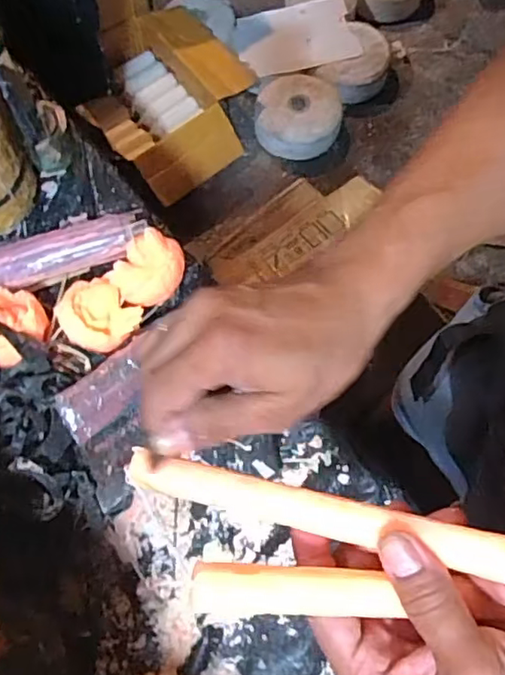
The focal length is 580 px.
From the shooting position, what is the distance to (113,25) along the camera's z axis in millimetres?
1329

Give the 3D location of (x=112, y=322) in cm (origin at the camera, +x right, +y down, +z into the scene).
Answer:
(-13.2, -1.5, 54.4)

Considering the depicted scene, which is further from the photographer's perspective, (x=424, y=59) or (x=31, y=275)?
(x=424, y=59)

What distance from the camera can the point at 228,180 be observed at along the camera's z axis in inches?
55.79

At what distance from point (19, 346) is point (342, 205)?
693 mm

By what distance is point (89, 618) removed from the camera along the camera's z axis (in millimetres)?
504

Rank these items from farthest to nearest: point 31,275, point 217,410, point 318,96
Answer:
point 318,96
point 31,275
point 217,410

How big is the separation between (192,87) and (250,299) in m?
1.250

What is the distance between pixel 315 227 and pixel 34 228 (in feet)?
1.785

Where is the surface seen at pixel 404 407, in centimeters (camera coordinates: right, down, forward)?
(18.3, 8.4, 71.1)

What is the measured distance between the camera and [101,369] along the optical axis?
51.4 centimetres

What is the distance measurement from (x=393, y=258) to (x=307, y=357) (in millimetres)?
76

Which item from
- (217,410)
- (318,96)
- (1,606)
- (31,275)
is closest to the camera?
(217,410)

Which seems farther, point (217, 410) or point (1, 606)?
point (1, 606)

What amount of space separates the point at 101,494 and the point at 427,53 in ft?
5.018

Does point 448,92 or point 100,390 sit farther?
point 448,92

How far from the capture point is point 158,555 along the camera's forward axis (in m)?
0.519

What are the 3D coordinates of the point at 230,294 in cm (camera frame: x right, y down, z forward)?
(-1.1, -2.2, 29.4)

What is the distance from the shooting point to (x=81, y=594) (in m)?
0.506

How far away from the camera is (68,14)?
97.9 centimetres

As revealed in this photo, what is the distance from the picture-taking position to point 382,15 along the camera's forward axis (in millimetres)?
1566

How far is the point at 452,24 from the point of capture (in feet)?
5.266

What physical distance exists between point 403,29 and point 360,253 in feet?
5.005
